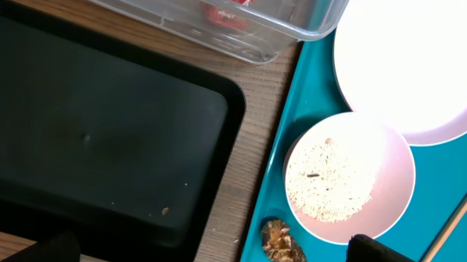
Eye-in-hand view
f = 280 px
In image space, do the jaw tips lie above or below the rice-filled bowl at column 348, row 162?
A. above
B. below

B. below

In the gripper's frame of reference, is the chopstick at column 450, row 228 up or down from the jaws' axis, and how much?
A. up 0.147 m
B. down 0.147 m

B. down 0.147 m

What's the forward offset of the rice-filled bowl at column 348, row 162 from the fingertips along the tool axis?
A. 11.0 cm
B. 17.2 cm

B. 17.2 cm

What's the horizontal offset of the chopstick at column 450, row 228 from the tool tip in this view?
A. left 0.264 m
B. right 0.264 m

B. right 0.264 m

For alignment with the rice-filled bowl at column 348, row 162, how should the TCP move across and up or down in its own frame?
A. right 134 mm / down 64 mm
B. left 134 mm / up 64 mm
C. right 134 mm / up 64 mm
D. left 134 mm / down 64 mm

A. right 134 mm / down 64 mm

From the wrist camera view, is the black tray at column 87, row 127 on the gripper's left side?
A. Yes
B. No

A. Yes

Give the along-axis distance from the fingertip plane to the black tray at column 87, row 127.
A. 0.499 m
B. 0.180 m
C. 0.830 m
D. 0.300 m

B. 0.180 m

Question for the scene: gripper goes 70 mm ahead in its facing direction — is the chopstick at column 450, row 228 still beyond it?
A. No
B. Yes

B. Yes

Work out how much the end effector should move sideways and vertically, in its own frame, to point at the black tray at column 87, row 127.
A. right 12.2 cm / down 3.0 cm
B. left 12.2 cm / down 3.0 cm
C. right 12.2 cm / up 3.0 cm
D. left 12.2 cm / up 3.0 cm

B. left 12.2 cm / down 3.0 cm

